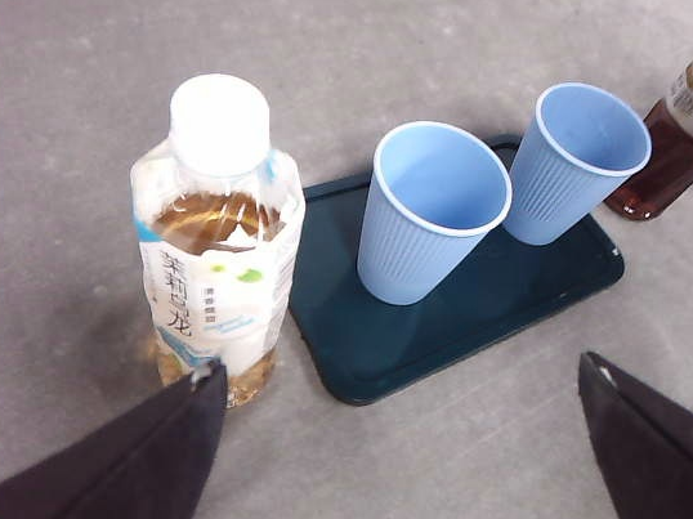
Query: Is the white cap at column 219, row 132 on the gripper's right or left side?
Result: Left
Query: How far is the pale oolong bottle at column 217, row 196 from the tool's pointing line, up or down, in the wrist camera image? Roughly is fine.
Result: Up by 12 mm
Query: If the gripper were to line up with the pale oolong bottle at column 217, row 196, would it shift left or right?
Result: Left
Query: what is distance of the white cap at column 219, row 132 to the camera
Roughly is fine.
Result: 188 mm
